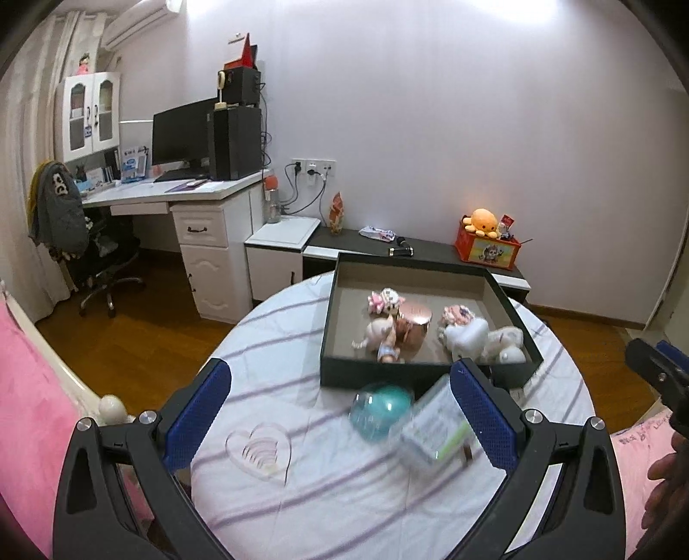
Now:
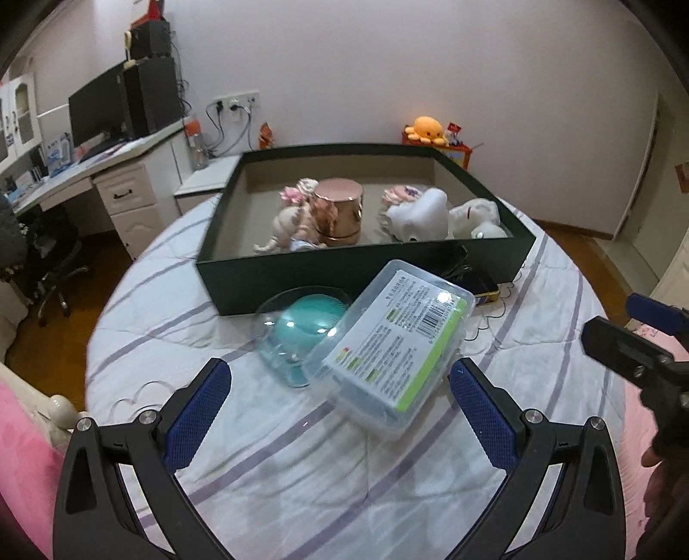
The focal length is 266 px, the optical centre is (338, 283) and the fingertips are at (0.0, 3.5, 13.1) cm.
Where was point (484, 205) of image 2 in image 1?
[513, 332]
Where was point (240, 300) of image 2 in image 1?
[341, 382]
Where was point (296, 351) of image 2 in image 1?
[379, 422]
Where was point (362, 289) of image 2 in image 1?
[424, 390]
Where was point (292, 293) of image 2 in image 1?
[379, 384]
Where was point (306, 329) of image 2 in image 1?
[386, 408]
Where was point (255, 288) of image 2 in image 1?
[354, 377]
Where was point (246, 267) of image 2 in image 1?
[353, 365]
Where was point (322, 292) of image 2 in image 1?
[397, 385]
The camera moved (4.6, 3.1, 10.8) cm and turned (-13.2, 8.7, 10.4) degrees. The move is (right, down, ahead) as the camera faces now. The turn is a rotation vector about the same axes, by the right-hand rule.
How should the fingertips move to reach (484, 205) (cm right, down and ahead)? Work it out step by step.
Same point in image 1: (513, 332)
Lens distortion: too large to triangulate
Depth by eye ~ 22.6 cm
Right of the camera ~ 14.4 cm
Down from the camera ~ -7.8 cm
From the fingertips = (right, down, depth) - fingertips = (14.4, -7.8, 22.6) - (0.0, 3.5, 13.1) = (14.4, -11.3, 9.5) cm
Is that point where the fingertips would close? no
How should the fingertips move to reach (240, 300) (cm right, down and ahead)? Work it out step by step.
Same point in image 1: (341, 382)
Lens distortion: too large to triangulate
Depth by eye ~ 18.8 cm
Right of the camera ~ -7.3 cm
Down from the camera ~ 1.2 cm
From the fingertips = (right, down, depth) - fingertips = (-7.3, 1.2, 18.8) - (0.0, 3.5, 13.1) = (-7.3, -2.3, 5.7) cm
Is that point where the fingertips would close? no
